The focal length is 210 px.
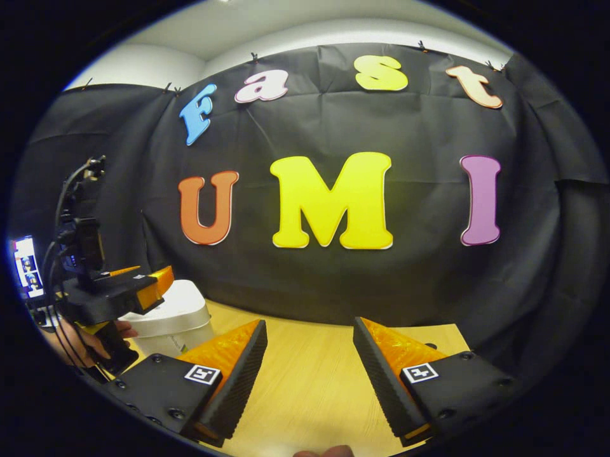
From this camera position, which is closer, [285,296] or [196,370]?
[196,370]

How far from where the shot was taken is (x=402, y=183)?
0.505m

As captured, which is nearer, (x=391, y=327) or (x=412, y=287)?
(x=412, y=287)

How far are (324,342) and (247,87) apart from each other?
1170 millimetres

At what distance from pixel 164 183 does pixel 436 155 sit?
3.680ft

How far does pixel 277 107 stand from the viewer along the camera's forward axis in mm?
624

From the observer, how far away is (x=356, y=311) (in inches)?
24.31

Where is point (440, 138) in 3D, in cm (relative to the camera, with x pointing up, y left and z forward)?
(32.0, -41.3, 46.4)

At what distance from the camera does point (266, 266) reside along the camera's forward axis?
661 millimetres

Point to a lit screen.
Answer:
[27, 266]

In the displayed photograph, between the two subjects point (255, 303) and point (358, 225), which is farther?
point (255, 303)

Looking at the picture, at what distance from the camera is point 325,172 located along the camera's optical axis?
57.5cm

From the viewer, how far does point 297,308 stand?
0.678 metres

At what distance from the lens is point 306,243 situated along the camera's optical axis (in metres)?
0.607

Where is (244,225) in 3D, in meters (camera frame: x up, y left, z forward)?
(0.012, 0.206, 0.668)

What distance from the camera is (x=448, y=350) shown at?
1.328ft

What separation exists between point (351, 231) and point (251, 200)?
34.2 centimetres

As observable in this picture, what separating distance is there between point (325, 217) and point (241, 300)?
1.640ft
